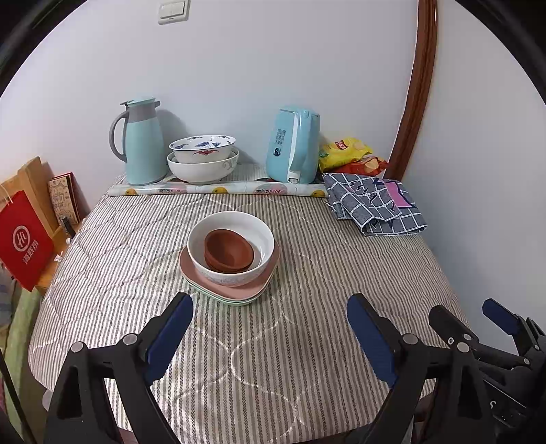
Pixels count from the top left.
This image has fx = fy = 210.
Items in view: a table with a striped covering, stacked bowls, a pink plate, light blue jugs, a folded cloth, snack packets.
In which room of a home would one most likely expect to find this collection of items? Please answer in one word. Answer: Kitchen
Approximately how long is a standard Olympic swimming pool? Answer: A standard Olympic swimming pool is 50 metres long.
How far is the teal thermos @ <142, 142> from the white bowl @ <235, 273>? Tell me briefly. Answer: It's about 44.8 centimeters.
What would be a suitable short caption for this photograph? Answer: Crockery and jugs on a striped table
Which is nearer in depth, pixel <266, 99> or the pink plate @ <255, 286>? Tell me briefly. Answer: Closer: the pink plate @ <255, 286>
Distance from the folded checked cloth @ <374, 204> to the point @ <218, 188>? Tell me briefly. Answer: Just about 39.4 centimeters.
The green plate @ <235, 302> to the pink plate @ <255, 286>, how far? Tell me briefly. Answer: Straight line: 3.5 centimeters.
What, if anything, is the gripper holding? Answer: Nothing
